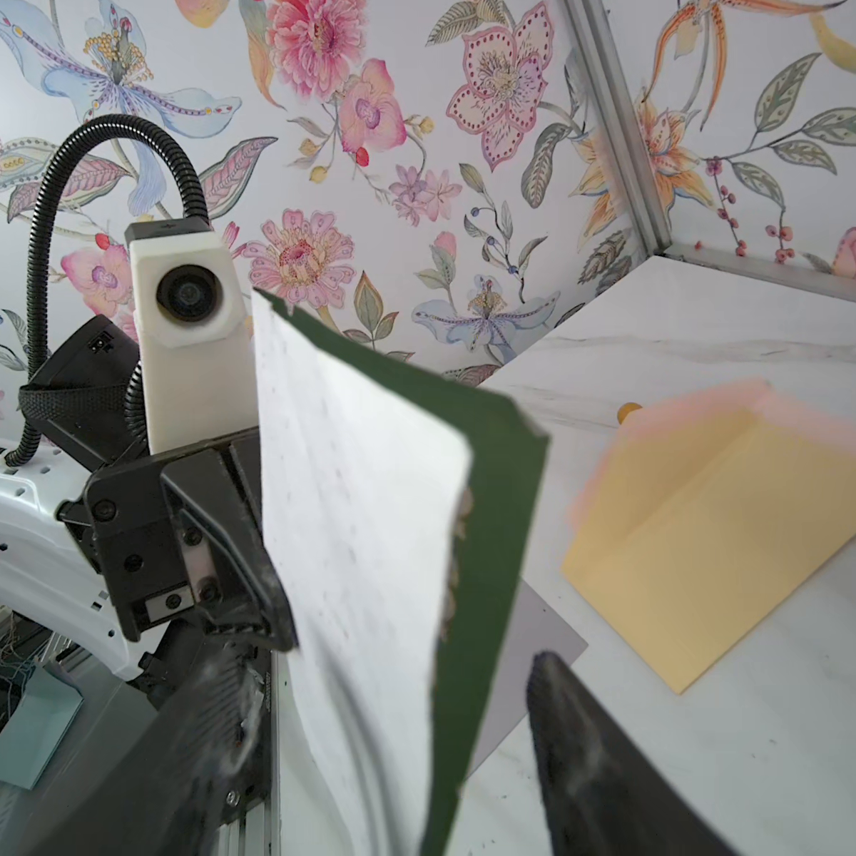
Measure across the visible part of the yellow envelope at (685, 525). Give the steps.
True size ≈ 24.7 cm
Edges: (594, 609), (812, 412)
Size in the image = √((812 − 594)² + (609 − 412)²) = 294 px
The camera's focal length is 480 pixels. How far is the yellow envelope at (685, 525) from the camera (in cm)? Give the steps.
Depth = focal length × true size ÷ size in the image = 480 × 24.7 ÷ 294 = 40.3 cm
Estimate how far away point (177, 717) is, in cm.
7.7
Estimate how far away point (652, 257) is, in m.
0.709
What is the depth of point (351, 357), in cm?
6.9
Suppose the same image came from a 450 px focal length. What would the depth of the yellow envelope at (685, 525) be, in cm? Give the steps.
Depth = focal length × true size ÷ size in the image = 450 × 24.7 ÷ 294 = 37.8 cm
